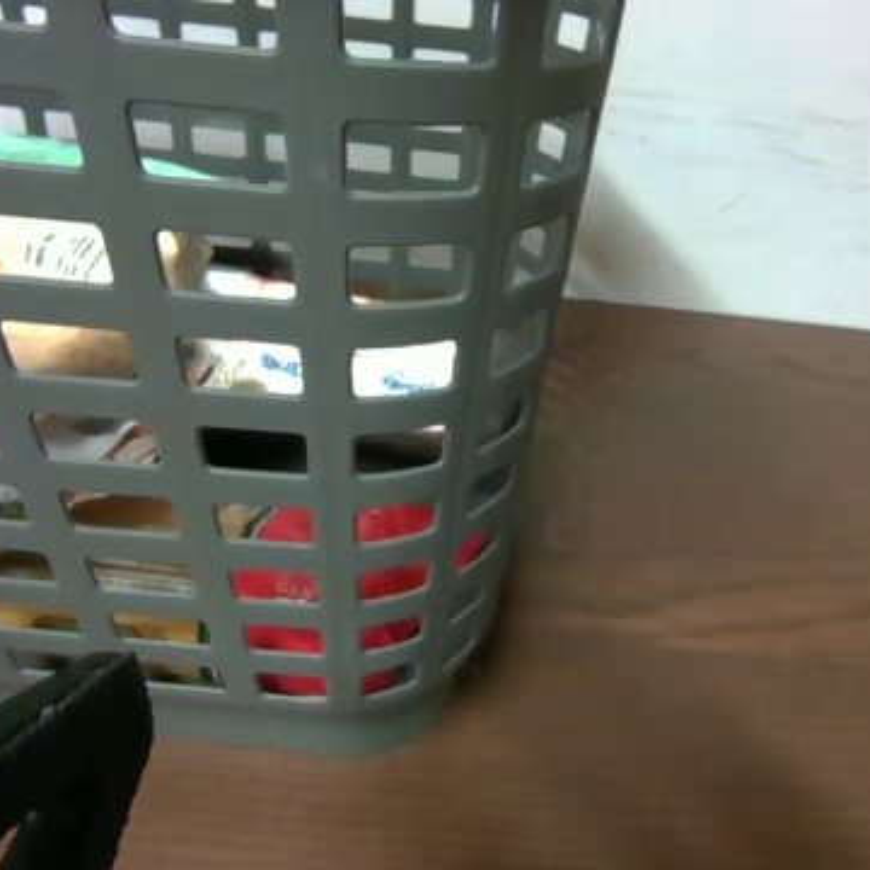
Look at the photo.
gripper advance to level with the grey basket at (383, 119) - 2.7 in
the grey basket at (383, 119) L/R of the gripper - left
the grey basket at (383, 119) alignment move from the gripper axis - 1.1 in left and 2.5 in up
